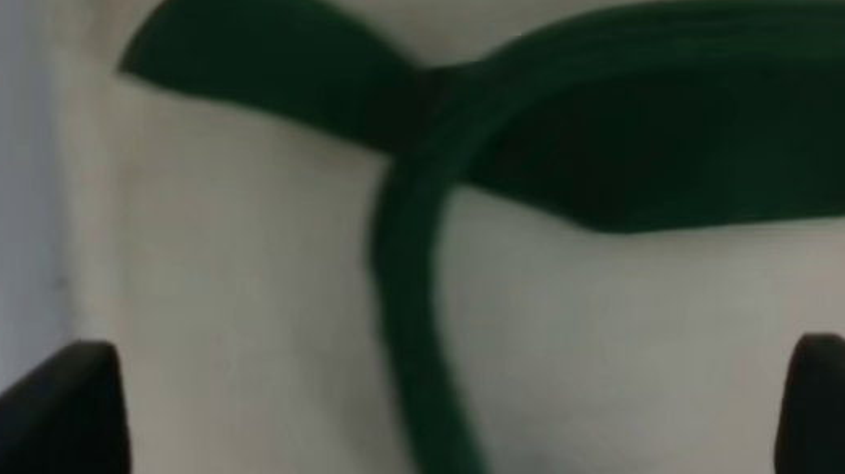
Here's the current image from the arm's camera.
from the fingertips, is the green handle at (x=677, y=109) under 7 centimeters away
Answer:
No.
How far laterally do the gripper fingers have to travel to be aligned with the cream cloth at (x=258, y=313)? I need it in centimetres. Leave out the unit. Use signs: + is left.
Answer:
4.7
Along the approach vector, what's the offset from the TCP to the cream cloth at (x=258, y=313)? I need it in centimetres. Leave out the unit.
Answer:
12.2
